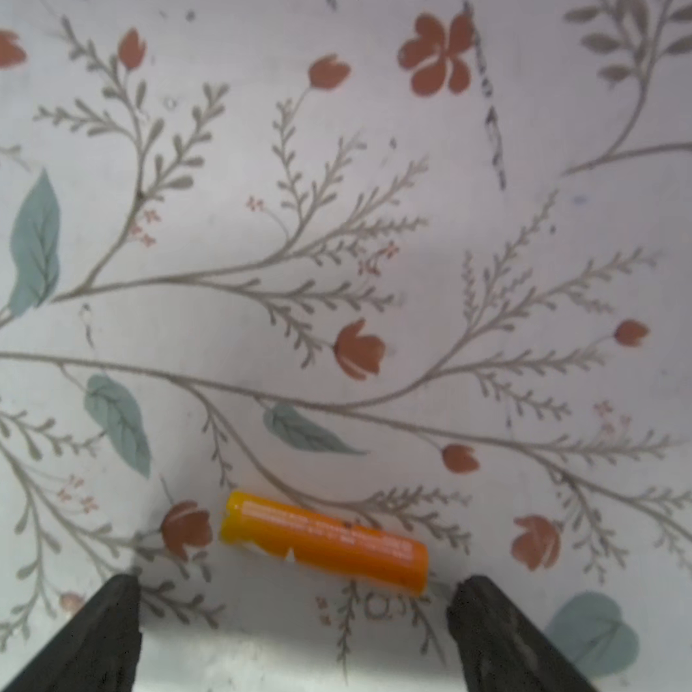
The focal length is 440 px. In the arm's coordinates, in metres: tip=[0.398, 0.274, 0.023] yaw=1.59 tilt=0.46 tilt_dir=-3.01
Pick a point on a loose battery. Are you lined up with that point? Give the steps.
Loose battery: pixel (325, 547)
Spot straight below the gripper: (296, 590)
Offset right in the image ≈ 0.007 m
Offset up in the image ≈ 0.011 m
Image right, in the arm's axes = (cos(yaw), sin(yaw)) = (cos(1.59), sin(1.59)) = (-0.019, 1.000)
Image up, in the arm's axes = (-sin(yaw), cos(yaw)) = (-1.000, -0.019)
Move = offset right × image right + offset up × image up = 0.007 × (-0.019, 1.000) + 0.011 × (-1.000, -0.019) = (-0.011, 0.007) m
Goal = tip + move = (0.398, 0.274) + (-0.011, 0.007) = (0.387, 0.281) m
Length of the move = √((-0.011)² + 0.007²) = 0.013 m
Lined up (within 0.02 m)? 0.013 < 0.02, so yes
